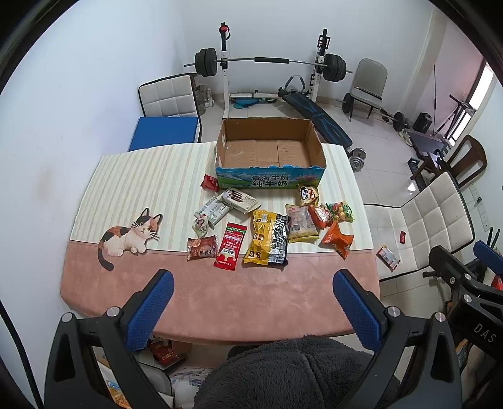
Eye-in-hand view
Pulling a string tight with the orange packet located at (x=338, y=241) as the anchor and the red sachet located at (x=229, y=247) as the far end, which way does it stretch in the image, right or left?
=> Left
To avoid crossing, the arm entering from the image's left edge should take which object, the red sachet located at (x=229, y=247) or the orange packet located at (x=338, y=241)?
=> The red sachet
